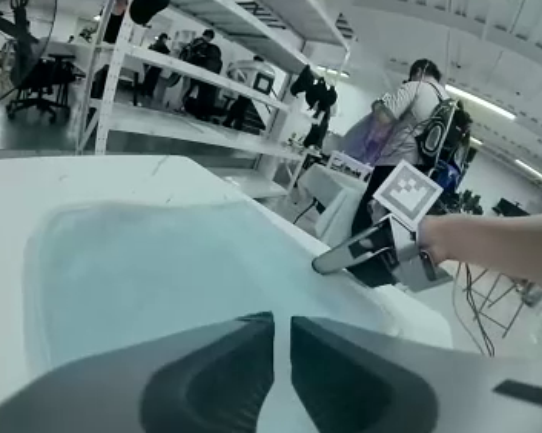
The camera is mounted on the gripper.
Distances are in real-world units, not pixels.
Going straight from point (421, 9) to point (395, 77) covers 2.49 m.
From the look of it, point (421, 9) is 1.80 m from the camera.
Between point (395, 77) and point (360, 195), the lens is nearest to point (360, 195).
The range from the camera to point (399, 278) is 0.27 m.
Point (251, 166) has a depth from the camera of 2.96 m.
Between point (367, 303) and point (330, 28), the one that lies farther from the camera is point (330, 28).
